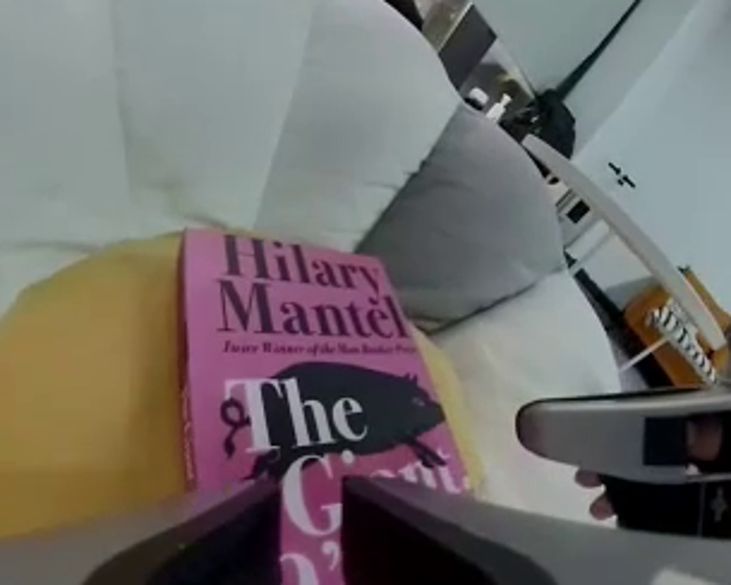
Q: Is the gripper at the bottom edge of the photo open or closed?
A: The gripper looks open, with a gap between its jaws.
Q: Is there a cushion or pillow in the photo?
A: Yes, there is.
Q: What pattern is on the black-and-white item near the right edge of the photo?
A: Stripes
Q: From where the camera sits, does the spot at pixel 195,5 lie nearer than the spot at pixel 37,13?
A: no
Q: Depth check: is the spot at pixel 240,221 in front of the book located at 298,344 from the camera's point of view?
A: no
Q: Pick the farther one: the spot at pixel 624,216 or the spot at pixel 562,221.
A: the spot at pixel 562,221
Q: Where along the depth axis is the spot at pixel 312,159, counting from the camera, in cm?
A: 37.6 centimetres
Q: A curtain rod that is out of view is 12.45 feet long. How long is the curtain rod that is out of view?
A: The curtain rod is 12.45 feet long.
